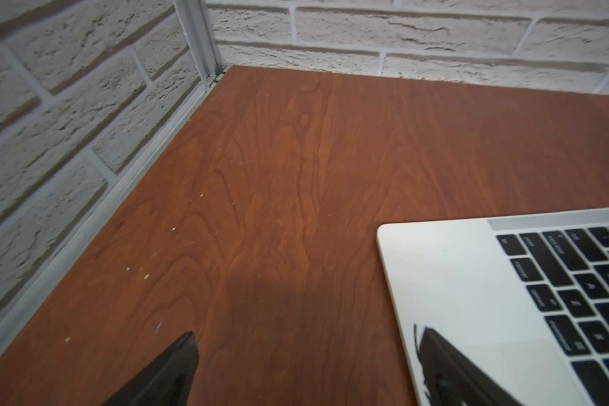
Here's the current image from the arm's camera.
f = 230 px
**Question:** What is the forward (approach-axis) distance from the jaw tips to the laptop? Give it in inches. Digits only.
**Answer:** 2.2

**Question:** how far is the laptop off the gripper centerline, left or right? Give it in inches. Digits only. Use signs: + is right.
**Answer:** 5.9

